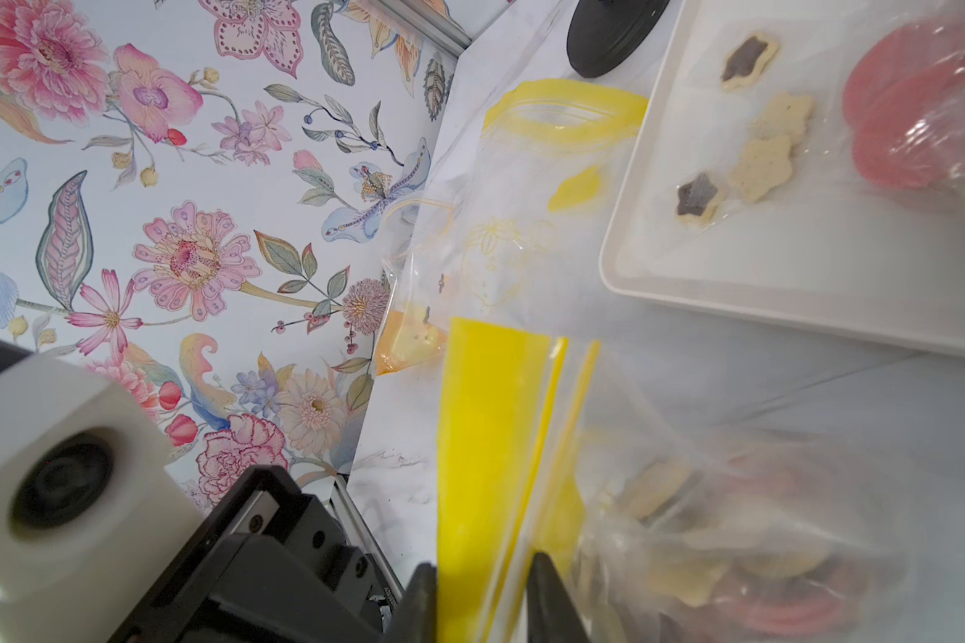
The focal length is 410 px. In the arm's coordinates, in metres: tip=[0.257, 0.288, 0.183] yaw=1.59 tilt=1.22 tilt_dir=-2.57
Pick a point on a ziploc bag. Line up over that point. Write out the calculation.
Ziploc bag: pixel (496, 242)
Where the gripper would land: (778, 587)
Error right in the image ≈ -0.185 m
Error up in the image ≈ 0.303 m
Image right, in the arm's axes = (cos(yaw), sin(yaw)) = (cos(1.59), sin(1.59)) = (-0.019, 1.000)
Image up, in the arm's axes = (-sin(yaw), cos(yaw)) = (-1.000, -0.019)
Move = error right × image right + error up × image up = -0.185 × (-0.019, 1.000) + 0.303 × (-1.000, -0.019) = (-0.299, -0.191) m
New position = tip + move = (0.257, 0.288) + (-0.299, -0.191) = (-0.042, 0.097) m
Length of the move = √((-0.299)² + (-0.191)²) = 0.355 m
Lined up to begin with (within 0.02 m)? 0.355 ≥ 0.02, so no
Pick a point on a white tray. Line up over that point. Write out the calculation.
White tray: pixel (841, 263)
Where the gripper would land: (778, 587)
Error right in the image ≈ 0.059 m
Error up in the image ≈ 0.123 m
Image right, in the arm's axes = (cos(yaw), sin(yaw)) = (cos(1.59), sin(1.59)) = (-0.019, 1.000)
Image up, in the arm's axes = (-sin(yaw), cos(yaw)) = (-1.000, -0.019)
Move = error right × image right + error up × image up = 0.059 × (-0.019, 1.000) + 0.123 × (-1.000, -0.019) = (-0.124, 0.057) m
New position = tip + move = (0.257, 0.288) + (-0.124, 0.057) = (0.133, 0.345) m
Length of the move = √((-0.124)² + 0.057²) = 0.136 m
Lined up to begin with (within 0.02 m)? 0.136 ≥ 0.02, so no
